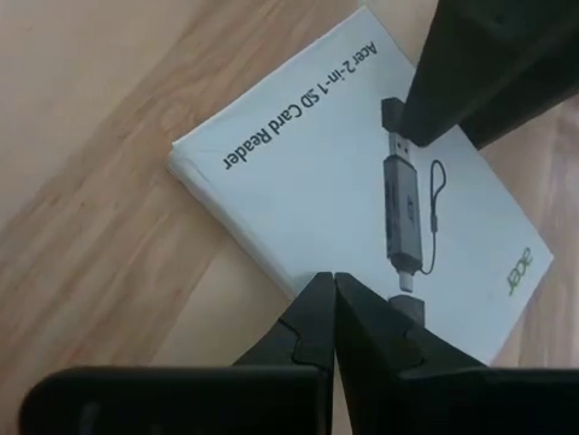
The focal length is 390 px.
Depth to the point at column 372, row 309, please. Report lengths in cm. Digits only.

8.1

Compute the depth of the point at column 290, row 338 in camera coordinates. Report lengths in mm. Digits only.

68

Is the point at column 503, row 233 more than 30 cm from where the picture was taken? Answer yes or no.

no

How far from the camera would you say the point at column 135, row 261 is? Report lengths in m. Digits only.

0.098

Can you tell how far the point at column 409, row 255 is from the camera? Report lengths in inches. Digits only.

4.6

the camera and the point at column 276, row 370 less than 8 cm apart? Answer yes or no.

yes

